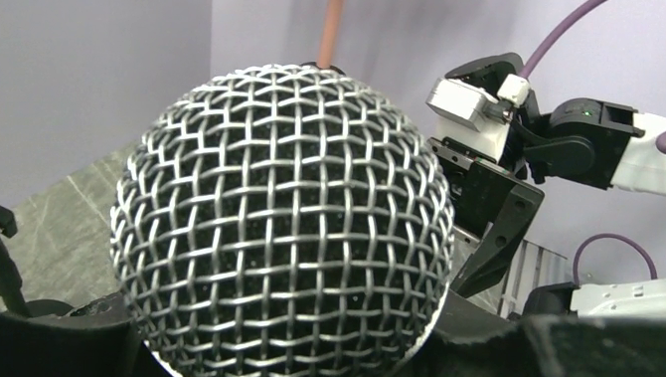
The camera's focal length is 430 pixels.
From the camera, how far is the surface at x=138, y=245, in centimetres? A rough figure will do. 6
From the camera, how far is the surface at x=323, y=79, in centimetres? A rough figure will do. 7
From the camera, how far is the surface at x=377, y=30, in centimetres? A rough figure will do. 73
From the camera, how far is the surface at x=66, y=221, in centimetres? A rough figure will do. 63
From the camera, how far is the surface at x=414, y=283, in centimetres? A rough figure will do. 7
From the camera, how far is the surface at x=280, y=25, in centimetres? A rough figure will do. 80
